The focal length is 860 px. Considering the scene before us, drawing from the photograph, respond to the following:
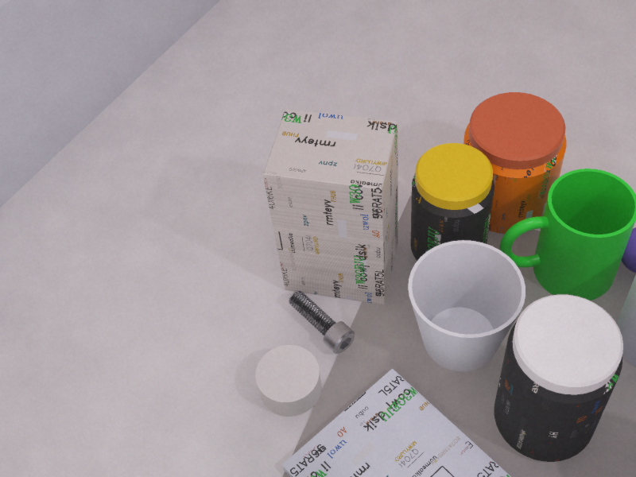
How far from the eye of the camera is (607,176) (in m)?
0.717

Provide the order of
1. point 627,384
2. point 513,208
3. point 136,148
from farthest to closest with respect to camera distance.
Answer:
1. point 136,148
2. point 513,208
3. point 627,384

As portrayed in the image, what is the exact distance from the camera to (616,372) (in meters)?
0.592

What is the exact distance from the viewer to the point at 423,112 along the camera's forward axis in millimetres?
907

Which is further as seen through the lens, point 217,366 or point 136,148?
point 136,148

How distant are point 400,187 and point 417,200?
0.429ft

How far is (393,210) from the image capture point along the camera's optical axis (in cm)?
73.0

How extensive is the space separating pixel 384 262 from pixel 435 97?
0.889 ft

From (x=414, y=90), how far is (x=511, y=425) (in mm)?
410

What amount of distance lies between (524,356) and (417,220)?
189 mm

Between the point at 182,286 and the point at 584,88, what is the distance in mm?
468

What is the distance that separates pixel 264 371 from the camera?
70.8 cm

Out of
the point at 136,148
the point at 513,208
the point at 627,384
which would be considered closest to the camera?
the point at 627,384

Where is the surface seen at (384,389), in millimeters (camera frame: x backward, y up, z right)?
(-710, -124, 55)

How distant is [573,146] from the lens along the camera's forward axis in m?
0.863

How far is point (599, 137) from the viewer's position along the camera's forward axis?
86.8 centimetres

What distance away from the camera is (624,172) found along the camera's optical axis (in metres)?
0.839

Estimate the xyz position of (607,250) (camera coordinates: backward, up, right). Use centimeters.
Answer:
(-69.5, -0.9, 23.4)

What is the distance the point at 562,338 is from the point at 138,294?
15.44 inches

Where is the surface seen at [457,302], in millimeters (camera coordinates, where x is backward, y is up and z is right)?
(-753, -56, 122)

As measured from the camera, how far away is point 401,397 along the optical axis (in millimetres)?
704

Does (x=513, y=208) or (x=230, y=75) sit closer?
(x=513, y=208)
